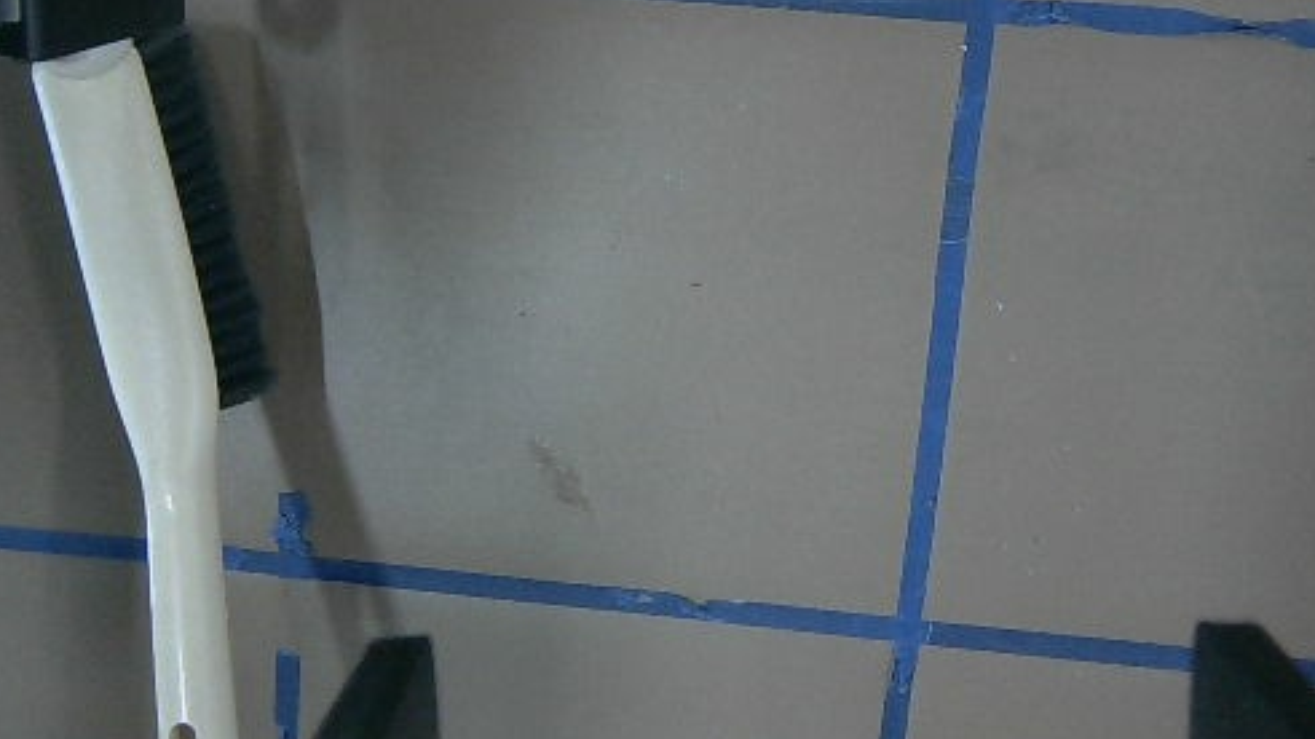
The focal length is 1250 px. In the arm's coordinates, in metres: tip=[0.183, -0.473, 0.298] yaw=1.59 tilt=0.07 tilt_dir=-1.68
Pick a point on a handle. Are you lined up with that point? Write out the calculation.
Handle: pixel (97, 105)
Spot straight below the gripper: (803, 283)
Offset right in the image ≈ -0.231 m
Offset up in the image ≈ 0.070 m
Image right, in the arm's axes = (cos(yaw), sin(yaw)) = (cos(1.59), sin(1.59)) = (-0.019, 1.000)
Image up, in the arm's axes = (-sin(yaw), cos(yaw)) = (-1.000, -0.019)
Move = offset right × image right + offset up × image up = -0.231 × (-0.019, 1.000) + 0.070 × (-1.000, -0.019) = (-0.066, -0.232) m
Goal = tip + move = (0.183, -0.473) + (-0.066, -0.232) = (0.117, -0.705) m
Distance to move = √((-0.066)² + (-0.232)²) = 0.241 m
Lined up (within 0.02 m)? 0.241 ≥ 0.02, so no
